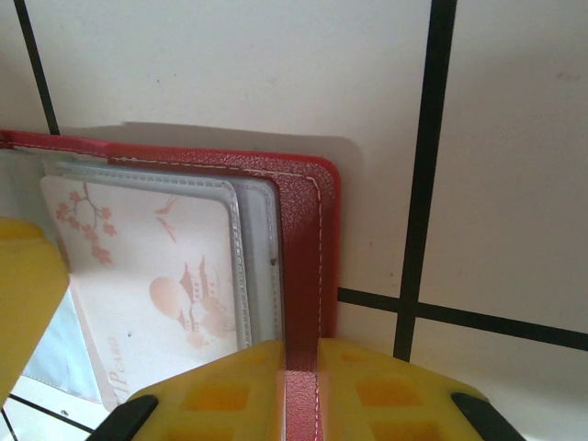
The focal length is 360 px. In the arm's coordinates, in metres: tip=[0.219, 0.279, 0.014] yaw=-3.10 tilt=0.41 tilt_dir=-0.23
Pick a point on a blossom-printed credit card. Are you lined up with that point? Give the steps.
Blossom-printed credit card: pixel (148, 254)
Going straight down, the gripper lands at: (302, 356)
Error right in the image ≈ -0.041 m
Error up in the image ≈ 0.026 m
Image right, in the arm's axes = (cos(yaw), sin(yaw)) = (cos(-3.10), sin(-3.10)) = (-0.999, -0.042)
Image up, in the arm's axes = (-sin(yaw), cos(yaw)) = (0.042, -0.999)
Move = error right × image right + error up × image up = -0.041 × (-0.999, -0.042) + 0.026 × (0.042, -0.999) = (0.042, -0.024) m
Goal = tip + move = (0.219, 0.279) + (0.042, -0.024) = (0.261, 0.255) m
Distance to move = √(0.042² + (-0.024)²) = 0.048 m
Lined up (within 0.02 m)? 0.048 ≥ 0.02, so no
